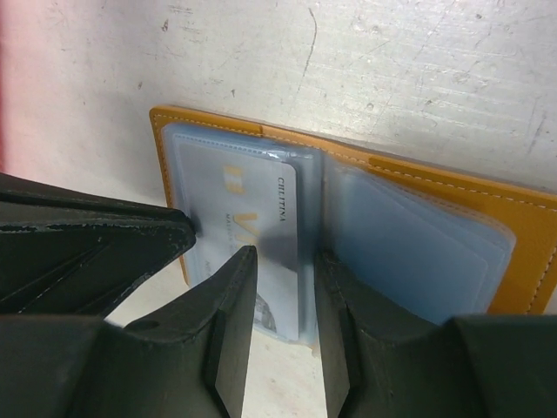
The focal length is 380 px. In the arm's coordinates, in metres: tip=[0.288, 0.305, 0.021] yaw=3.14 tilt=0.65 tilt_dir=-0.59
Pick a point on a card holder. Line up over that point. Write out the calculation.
Card holder: pixel (511, 225)
Spot straight below the gripper: (284, 254)
Gap right in the image: about 0.071 m
Gap up in the image: about 0.034 m
Image right, in the arm's axes = (cos(yaw), sin(yaw)) = (cos(3.14), sin(3.14)) = (-1.000, 0.002)
Image up, in the arm's axes = (-sin(yaw), cos(yaw)) = (-0.002, -1.000)
Move = gap right * image right + gap up * image up = 0.071 * (-1.000, 0.002) + 0.034 * (-0.002, -1.000) = (-0.071, -0.034) m
Target = tip + move = (0.288, 0.305) + (-0.071, -0.034) = (0.217, 0.271) m
Distance to move = sqrt((-0.071)^2 + (-0.034)^2) = 0.079 m
Lined up before the move (within 0.02 m)? 0.079 >= 0.02, so no
